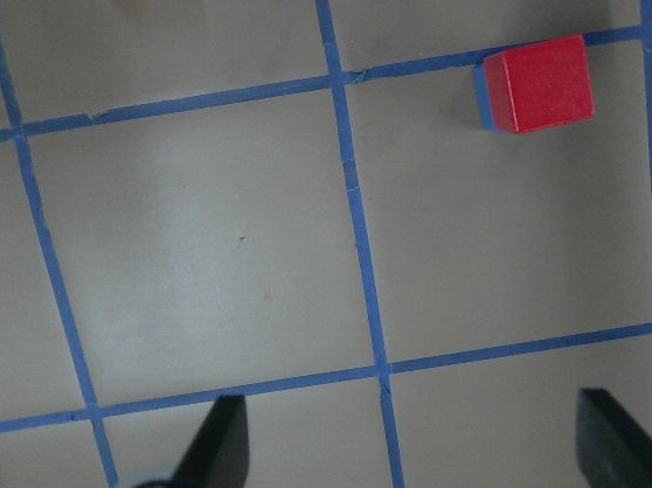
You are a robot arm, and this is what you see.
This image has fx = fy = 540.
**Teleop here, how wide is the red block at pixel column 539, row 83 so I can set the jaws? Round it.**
5 centimeters.

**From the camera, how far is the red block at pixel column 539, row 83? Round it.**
32 centimeters.

